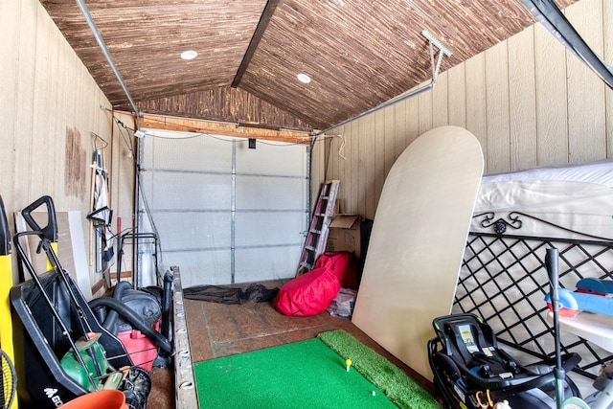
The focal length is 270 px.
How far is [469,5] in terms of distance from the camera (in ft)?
6.84

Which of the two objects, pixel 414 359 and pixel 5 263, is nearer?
pixel 5 263

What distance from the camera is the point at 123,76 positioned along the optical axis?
3.12 meters

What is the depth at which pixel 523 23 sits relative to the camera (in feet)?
7.03

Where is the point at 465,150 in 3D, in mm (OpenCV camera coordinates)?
(1293, -435, 2219)

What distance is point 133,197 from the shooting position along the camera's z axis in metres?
4.05

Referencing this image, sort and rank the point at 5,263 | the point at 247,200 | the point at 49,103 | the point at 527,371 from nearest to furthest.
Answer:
the point at 5,263, the point at 527,371, the point at 49,103, the point at 247,200

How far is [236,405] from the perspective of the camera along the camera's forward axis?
1.79 m

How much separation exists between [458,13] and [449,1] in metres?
0.15

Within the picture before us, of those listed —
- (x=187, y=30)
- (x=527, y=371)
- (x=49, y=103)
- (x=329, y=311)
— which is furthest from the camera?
(x=329, y=311)

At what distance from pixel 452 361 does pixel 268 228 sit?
3.66 meters

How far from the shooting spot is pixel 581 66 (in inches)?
73.0

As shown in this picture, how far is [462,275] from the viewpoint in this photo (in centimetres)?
224

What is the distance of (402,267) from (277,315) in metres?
1.66

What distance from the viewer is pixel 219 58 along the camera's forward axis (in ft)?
11.1

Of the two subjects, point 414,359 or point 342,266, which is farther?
point 342,266

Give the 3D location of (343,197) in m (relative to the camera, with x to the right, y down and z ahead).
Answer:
(0.60, -0.11, 4.46)

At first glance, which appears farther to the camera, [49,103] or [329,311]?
[329,311]

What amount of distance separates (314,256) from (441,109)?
2.80 metres

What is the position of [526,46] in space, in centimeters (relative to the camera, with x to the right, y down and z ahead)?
(173, -125, 216)

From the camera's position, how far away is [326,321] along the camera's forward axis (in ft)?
10.2

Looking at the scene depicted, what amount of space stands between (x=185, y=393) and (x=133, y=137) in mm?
3971

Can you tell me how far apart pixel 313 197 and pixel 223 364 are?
3.35 m
